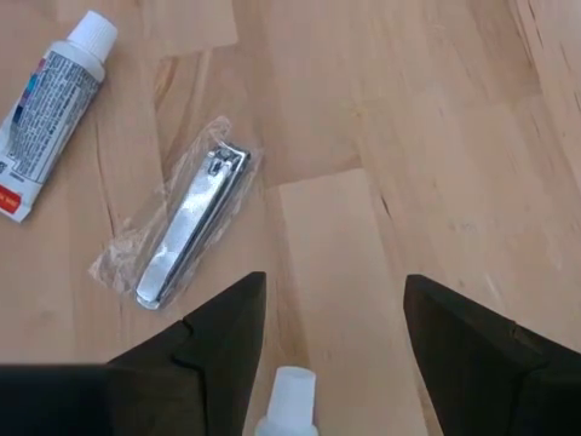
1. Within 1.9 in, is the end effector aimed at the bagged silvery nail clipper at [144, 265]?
no
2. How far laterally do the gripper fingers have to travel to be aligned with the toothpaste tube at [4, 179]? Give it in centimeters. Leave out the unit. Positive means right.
-15
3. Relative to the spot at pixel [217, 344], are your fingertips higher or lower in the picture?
higher
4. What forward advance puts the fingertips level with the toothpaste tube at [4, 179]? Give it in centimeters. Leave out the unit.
8
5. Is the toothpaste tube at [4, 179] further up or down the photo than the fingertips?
up
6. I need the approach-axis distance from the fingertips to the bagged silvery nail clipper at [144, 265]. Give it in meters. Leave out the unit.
0.06
